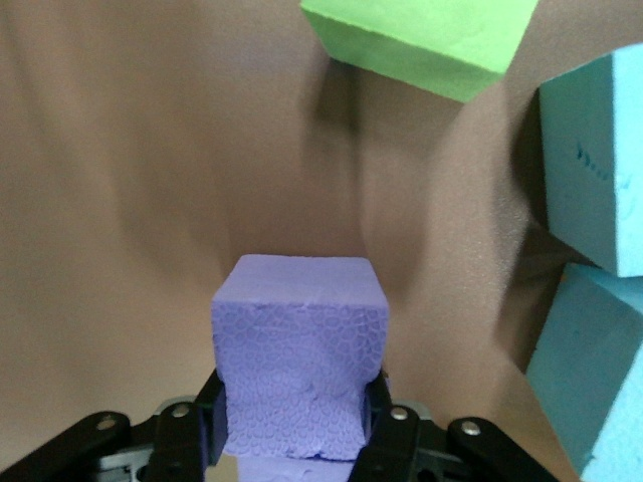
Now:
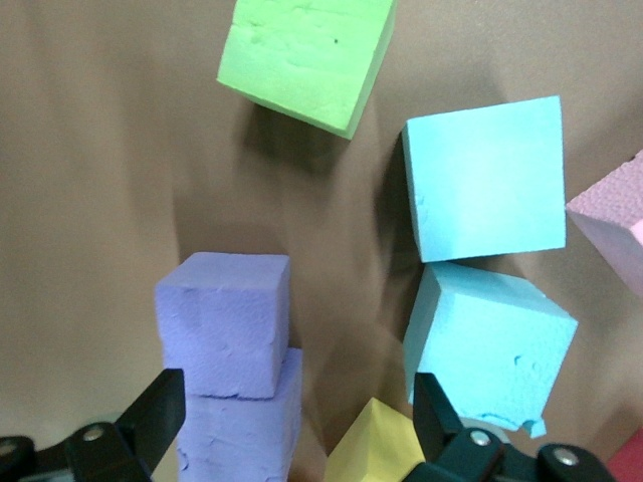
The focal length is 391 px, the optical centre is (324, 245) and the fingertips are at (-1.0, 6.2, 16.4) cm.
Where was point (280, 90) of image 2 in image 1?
[401, 15]
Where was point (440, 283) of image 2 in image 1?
[638, 310]
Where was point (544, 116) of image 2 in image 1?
out of view
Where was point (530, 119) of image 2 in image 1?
out of view
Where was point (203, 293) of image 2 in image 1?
[283, 311]
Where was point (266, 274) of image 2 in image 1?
[359, 284]
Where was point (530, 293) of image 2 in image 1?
out of view
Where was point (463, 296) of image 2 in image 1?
out of view
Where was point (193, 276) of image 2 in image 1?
[259, 287]
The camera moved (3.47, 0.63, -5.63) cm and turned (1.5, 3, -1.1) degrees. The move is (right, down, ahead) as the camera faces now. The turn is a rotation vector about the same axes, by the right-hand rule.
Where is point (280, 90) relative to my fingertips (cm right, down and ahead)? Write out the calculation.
In image 1: (401, 15)
Lens distortion: small
Without the rotation = (401, 15) rotated by (-1.5, -3, 1.1) degrees = (383, 32)
Parallax in x = 383 - 280 = 103 px
Pixels from centre = 383 - 324 = 59 px
Depth = (focal length * move right - pixels from centre * move ahead) / parallax = (391 * 3.47 - 59 * (-5.63)) / 103 = (1356.77 - (-332.17)) / 103 = 1688.94 / 103 = 16.4 cm
Right of the camera = (x - centre x) * depth / focal length = (280 - 324) * 16.4 / 391 = -1.8 cm
Down from the camera = (y - centre y) * depth / focal length = (90 - 245) * 16.4 / 391 = -6.5 cm
Offset = (right, down, depth) - fingertips = (-1.8, -6.5, 16.4) - (-1.0, 6.2, 16.4) = (-0.8, -12.7, 0.0) cm
If I closed now, would that point be between the fingertips? no
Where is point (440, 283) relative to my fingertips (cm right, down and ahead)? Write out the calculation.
In image 1: (638, 310)
Lens distortion: small
Without the rotation = (638, 310) rotated by (-1.5, -3, 1.1) degrees = (606, 323)
Parallax in x = 606 - 440 = 166 px
Pixels from centre = 606 - 324 = 282 px
Depth = (focal length * move right - pixels from centre * move ahead) / parallax = (391 * 3.47 - 282 * (-5.63)) / 166 = (1356.77 - (-1587.66)) / 166 = 2944.43 / 166 = 17.7 cm
Right of the camera = (x - centre x) * depth / focal length = (440 - 324) * 17.7 / 391 = 5.3 cm
Down from the camera = (y - centre y) * depth / focal length = (283 - 245) * 17.7 / 391 = 1.7 cm
Offset = (right, down, depth) - fingertips = (5.3, 1.7, 17.7) - (-1.0, 6.2, 16.4) = (6.3, -4.5, 1.3) cm
If I closed now, would that point be between the fingertips? no
